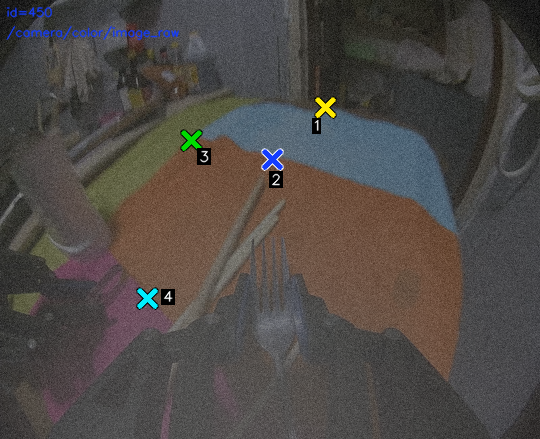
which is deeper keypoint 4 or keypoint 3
Keypoint 3
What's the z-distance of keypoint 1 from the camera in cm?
32.6cm
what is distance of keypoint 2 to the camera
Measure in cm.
22.4cm
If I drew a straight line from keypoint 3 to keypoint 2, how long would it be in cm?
13.0cm
